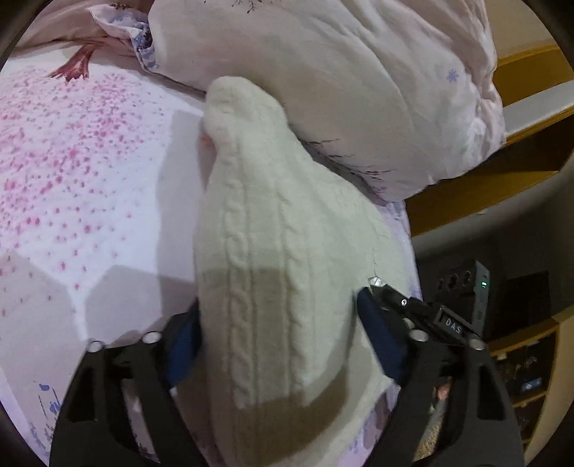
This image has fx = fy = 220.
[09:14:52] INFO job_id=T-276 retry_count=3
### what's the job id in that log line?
T-276

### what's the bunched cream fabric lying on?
a white sheet with a small floral print

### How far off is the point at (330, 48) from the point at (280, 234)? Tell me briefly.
Straight line: 0.143 metres.

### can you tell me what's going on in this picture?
a black two-fingered gripper is reaching down to a bunched piece of cream fabric on white floral bedding, with a pillow-like shape behind it.

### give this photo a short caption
gripper holding cream fabric over a bed

